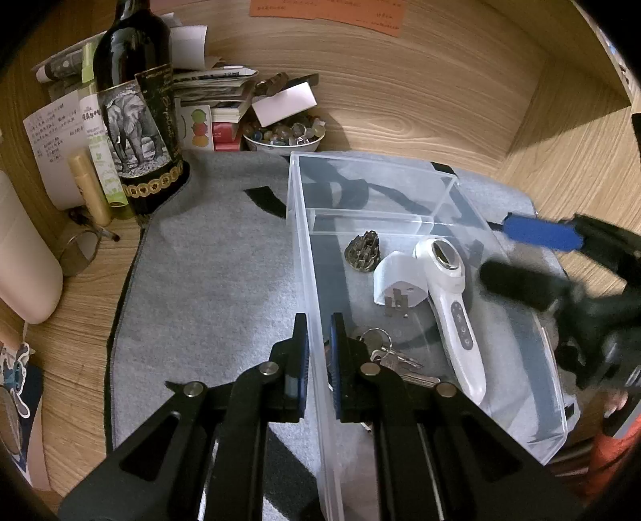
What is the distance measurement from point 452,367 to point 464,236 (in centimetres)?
11.7

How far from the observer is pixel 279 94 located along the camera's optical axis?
0.236 metres

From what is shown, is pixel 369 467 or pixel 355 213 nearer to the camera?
pixel 369 467

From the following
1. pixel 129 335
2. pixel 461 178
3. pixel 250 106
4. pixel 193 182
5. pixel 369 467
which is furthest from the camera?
pixel 461 178

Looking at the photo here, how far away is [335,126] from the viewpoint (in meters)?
0.344

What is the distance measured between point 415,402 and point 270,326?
124mm

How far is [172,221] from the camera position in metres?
0.201

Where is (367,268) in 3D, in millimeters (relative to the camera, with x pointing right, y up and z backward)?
(41, -8, -208)

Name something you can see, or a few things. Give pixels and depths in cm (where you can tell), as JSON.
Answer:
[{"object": "white cylinder", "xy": [24, 256]}, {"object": "cream tube", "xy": [90, 188]}, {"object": "clear plastic bin", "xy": [298, 188]}, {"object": "dark wine bottle", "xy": [136, 108], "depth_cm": 11.8}, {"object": "grey mat", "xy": [208, 280], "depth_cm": 18.3}, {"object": "white plug adapter", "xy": [395, 282], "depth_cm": 16.8}]

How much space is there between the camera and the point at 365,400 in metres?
0.067

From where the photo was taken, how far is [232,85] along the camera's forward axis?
0.181 meters

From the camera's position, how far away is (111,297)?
0.162 m

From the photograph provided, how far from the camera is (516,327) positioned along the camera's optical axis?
0.196 metres

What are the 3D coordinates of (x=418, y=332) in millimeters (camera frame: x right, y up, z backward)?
(80, -59, -182)

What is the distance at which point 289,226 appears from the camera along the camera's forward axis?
22.9cm

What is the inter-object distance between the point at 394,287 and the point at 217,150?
23.3cm

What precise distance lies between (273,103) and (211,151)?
0.090 metres

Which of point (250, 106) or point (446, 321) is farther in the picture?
point (250, 106)
